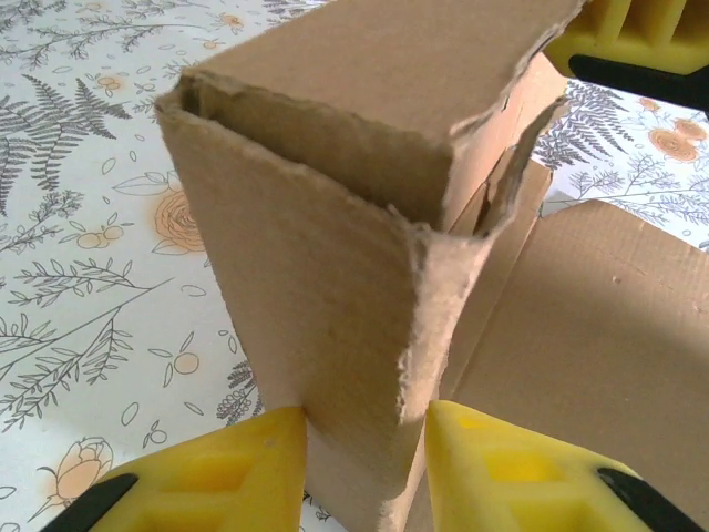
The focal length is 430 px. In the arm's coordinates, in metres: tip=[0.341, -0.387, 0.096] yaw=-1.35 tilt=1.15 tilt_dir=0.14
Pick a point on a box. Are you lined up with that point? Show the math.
Box: pixel (334, 233)
Spot straight below the gripper: (366, 424)
Gap right in the picture ≈ -0.014 m
Gap up in the picture ≈ 0.001 m
Picture right, in the arm's axes = (cos(yaw), sin(yaw)) = (cos(-1.35), sin(-1.35)) = (0.219, -0.976)
Picture up, in the arm's axes = (-sin(yaw), cos(yaw)) = (0.976, 0.219)
Move = gap right × picture right + gap up × picture up = -0.014 × (0.219, -0.976) + 0.001 × (0.976, 0.219) = (-0.002, 0.014) m
Goal = tip + move = (0.341, -0.387) + (-0.002, 0.014) = (0.339, -0.373) m
Length of the move = √((-0.002)² + 0.014²) = 0.014 m
Lined up (within 0.02 m)? 0.014 < 0.02, so yes
